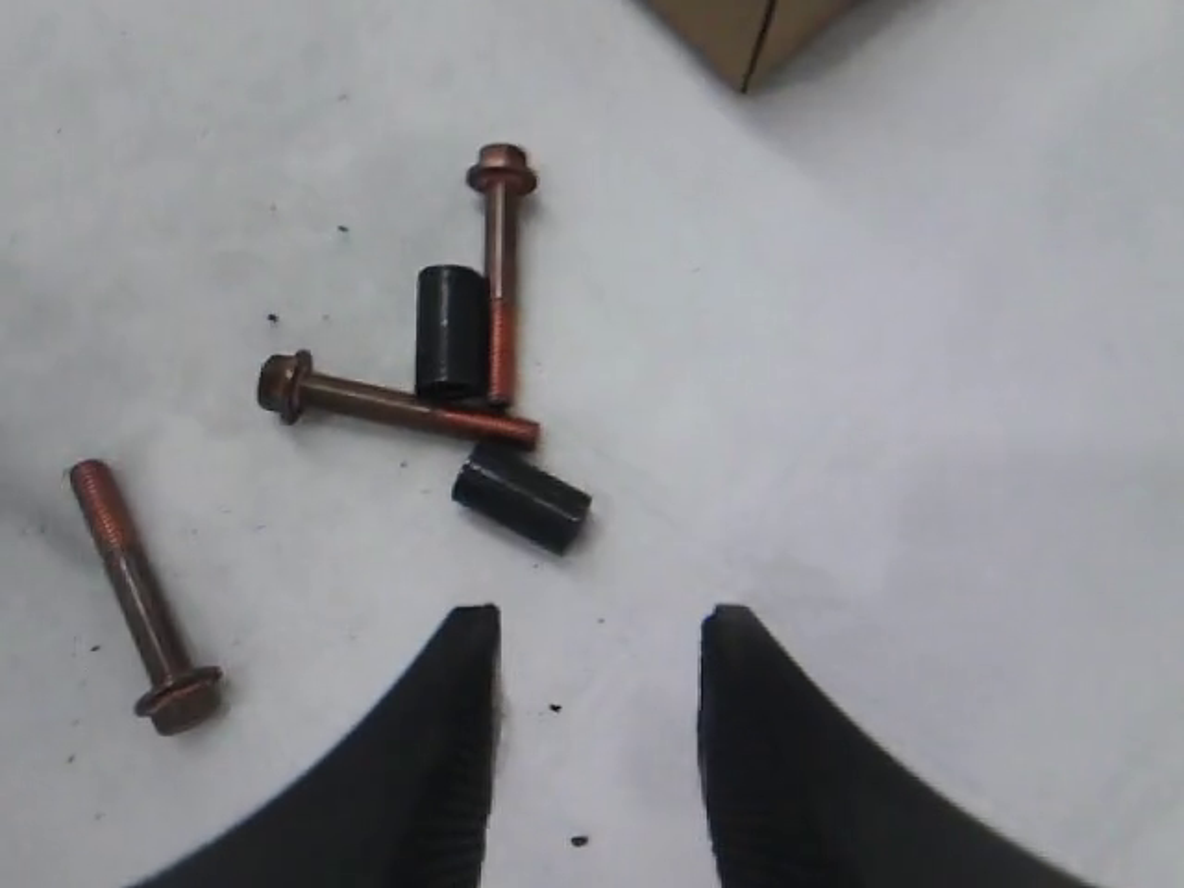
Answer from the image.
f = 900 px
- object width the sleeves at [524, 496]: 0.7 in.
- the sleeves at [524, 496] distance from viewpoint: 9.5 in.
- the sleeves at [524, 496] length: 1.4 in.
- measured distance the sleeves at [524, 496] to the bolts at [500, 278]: 2.5 in.
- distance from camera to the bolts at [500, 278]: 10.3 in.
